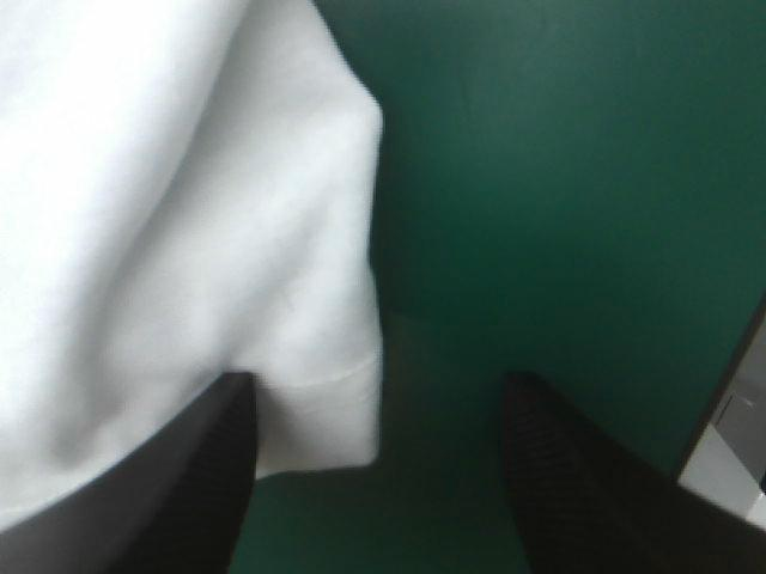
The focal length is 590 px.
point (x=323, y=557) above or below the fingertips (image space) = below
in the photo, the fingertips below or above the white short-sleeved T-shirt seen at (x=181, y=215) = below
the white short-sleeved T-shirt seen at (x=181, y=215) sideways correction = 3.7 centimeters left
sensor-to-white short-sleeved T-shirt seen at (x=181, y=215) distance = 10.7 centimeters
